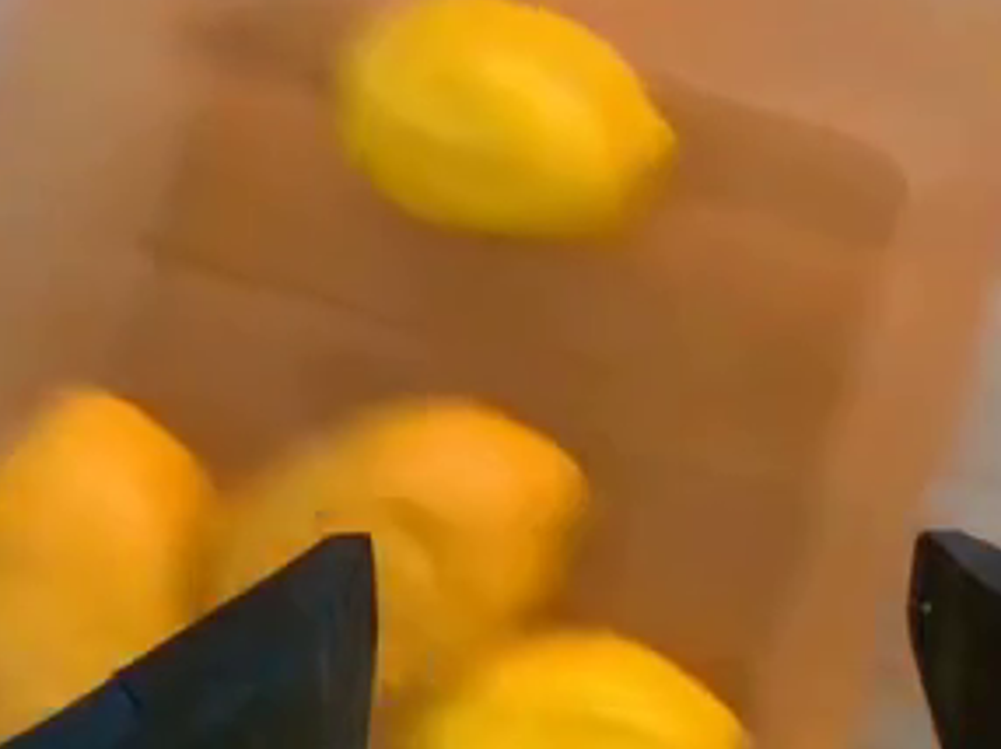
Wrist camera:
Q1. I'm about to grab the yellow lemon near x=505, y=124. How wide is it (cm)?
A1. roughly 4.6 centimeters

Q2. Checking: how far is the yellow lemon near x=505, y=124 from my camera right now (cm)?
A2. roughly 22.0 centimeters

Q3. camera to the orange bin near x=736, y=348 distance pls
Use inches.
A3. roughly 10.2 inches

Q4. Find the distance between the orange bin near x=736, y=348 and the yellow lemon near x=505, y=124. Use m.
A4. roughly 0.077 meters

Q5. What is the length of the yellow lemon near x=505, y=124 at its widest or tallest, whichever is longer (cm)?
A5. roughly 6.8 centimeters

